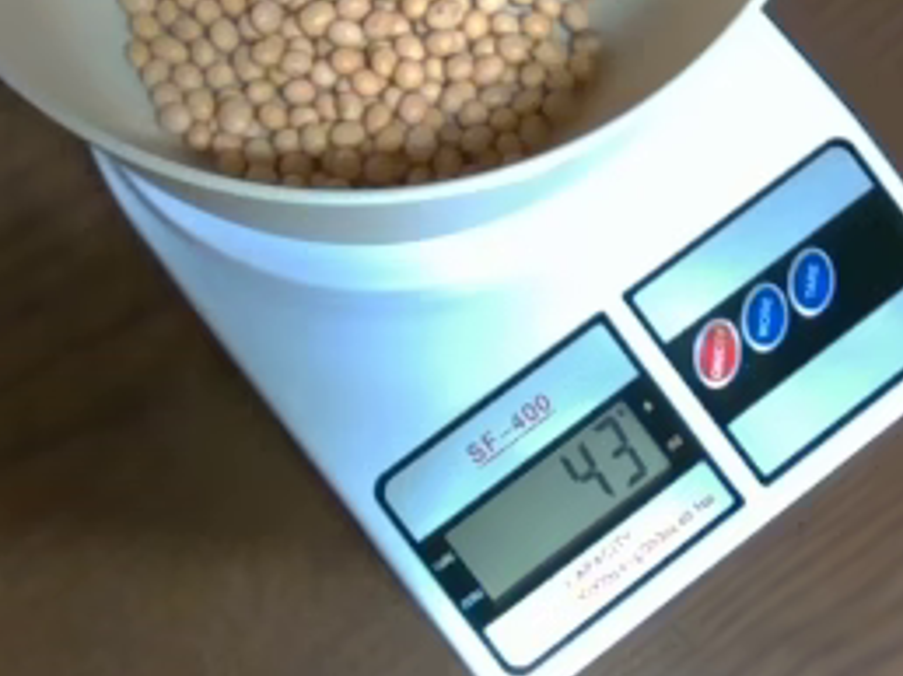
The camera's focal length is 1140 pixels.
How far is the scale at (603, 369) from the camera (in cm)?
27.4
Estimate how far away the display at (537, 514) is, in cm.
26.0
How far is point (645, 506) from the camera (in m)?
0.260
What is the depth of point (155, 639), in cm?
26.7
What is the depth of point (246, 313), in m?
0.259
